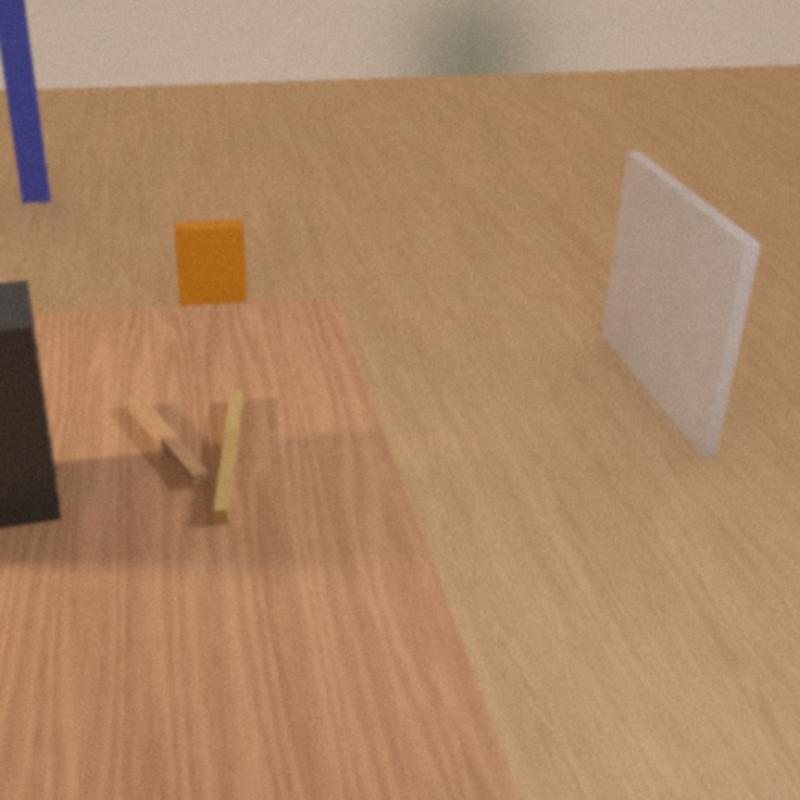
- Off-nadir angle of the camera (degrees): 61 degrees
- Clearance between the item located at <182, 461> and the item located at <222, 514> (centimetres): 0.9 cm
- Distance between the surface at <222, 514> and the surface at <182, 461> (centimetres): 8.0 cm
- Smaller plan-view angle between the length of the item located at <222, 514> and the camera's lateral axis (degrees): 86 degrees
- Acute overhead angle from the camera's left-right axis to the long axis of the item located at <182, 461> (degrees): 57 degrees
